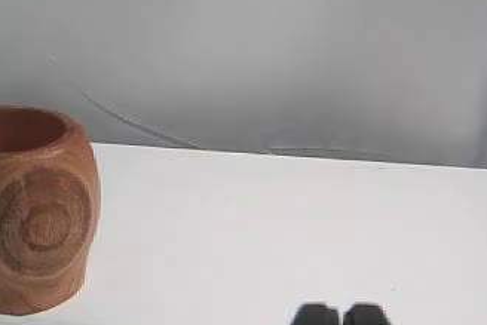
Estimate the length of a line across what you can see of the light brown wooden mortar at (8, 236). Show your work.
Actual size ≈ 13.5 cm
Edges: (8, 106), (8, 313)
Size in the image = 313 - 106 = 207 px
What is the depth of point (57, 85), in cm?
78.1
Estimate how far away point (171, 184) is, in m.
0.651
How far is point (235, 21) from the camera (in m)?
0.759
